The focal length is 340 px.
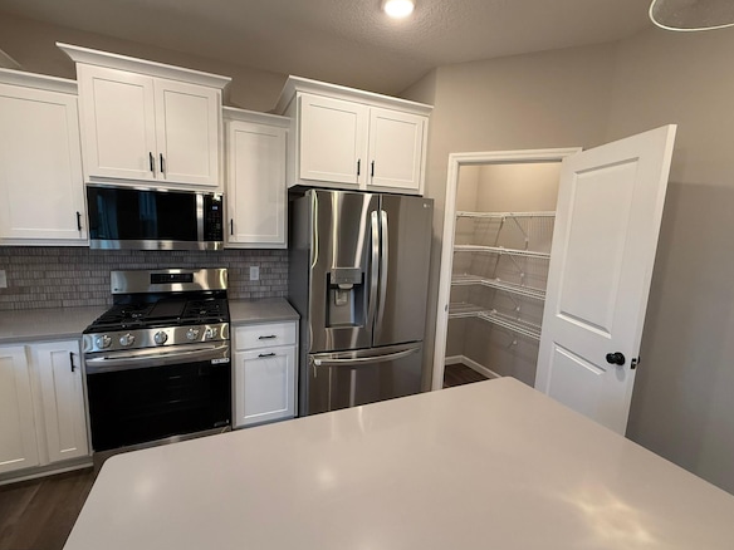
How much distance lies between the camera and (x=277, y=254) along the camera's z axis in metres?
2.73

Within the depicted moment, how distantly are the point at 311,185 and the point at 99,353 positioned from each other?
152cm

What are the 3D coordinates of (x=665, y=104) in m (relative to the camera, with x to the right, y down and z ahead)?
(1.60, -0.91, 1.85)

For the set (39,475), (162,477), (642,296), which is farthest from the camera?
(39,475)

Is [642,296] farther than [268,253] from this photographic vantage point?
No

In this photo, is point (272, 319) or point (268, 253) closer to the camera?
point (272, 319)

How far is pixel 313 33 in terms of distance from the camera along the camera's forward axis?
2063mm

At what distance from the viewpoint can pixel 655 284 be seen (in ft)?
6.20

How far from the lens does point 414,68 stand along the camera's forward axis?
2.48m

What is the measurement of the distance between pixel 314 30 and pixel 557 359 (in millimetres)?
2451

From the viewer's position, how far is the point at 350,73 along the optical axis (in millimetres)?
2590

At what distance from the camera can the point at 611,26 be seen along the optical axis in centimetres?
194

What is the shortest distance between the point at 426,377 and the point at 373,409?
5.83ft

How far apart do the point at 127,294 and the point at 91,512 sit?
6.54 feet

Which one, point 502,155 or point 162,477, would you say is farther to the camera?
point 502,155

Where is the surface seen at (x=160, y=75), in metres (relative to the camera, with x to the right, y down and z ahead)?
(-1.19, -1.15, 1.93)

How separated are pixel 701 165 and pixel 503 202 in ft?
5.65

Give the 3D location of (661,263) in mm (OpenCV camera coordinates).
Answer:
(1577, -65, 1861)

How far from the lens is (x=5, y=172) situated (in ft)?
5.95

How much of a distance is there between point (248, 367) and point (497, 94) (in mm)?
2489

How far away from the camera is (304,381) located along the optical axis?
7.37ft

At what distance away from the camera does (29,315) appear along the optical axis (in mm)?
1994

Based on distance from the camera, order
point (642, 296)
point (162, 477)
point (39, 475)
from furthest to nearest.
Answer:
point (39, 475), point (642, 296), point (162, 477)
